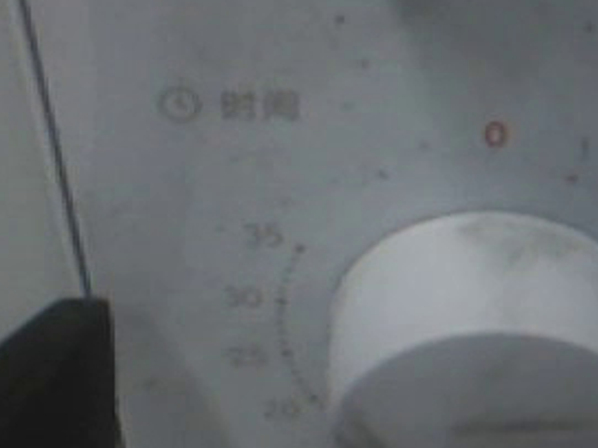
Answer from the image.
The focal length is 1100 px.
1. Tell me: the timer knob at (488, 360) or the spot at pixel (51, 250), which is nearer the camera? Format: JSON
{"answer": "timer knob at (488, 360)"}
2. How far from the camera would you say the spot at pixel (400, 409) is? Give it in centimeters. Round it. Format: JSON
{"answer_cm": 12}
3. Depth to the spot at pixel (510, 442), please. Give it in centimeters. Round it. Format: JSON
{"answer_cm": 12}
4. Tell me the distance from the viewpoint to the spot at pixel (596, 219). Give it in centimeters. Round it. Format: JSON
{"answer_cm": 12}
